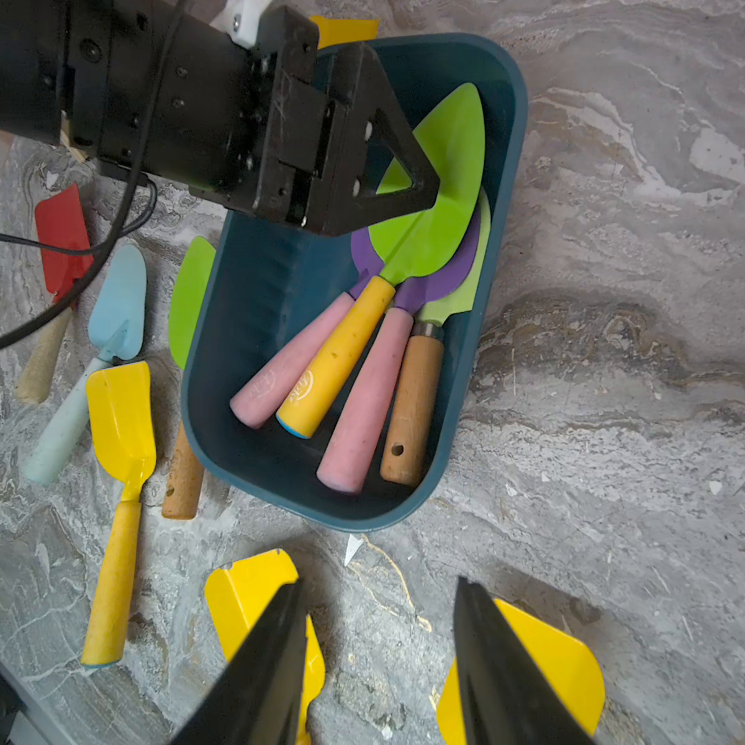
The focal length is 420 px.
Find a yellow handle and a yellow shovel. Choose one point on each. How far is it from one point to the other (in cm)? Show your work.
Yellow handle: pixel (310, 399), depth ≈ 24.4 cm
Yellow shovel: pixel (120, 386), depth ≈ 33.1 cm
Offset in the image plane ≈ 16.6 cm
Depth offset = 33.1 − 24.4 = 8.7 cm
Total distance = √(offset in the image plane² + depth offset²) = √(16.6² + 8.7²) = 18.7 cm
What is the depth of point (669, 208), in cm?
23.0
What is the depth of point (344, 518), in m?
0.200
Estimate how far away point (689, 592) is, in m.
0.201
